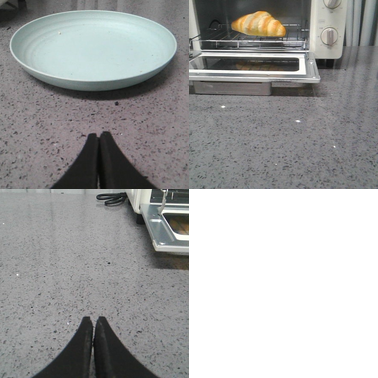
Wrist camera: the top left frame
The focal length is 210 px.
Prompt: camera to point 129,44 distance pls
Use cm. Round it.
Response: Point 129,44 lies at roughly 30 cm from the camera.

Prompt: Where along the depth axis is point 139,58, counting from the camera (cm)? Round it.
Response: Point 139,58 has a depth from the camera of 27 cm.

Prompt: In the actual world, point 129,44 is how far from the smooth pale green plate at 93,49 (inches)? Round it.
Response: The Euclidean distance from point 129,44 to the smooth pale green plate at 93,49 measures 2 in.

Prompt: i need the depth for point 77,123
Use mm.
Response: Relative to the camera, point 77,123 sits at a depth of 185 mm.

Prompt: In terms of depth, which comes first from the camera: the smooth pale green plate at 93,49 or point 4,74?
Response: In the comparison between the smooth pale green plate at 93,49 and point 4,74, the closer to the camera is point 4,74.

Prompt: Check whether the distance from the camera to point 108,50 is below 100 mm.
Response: no

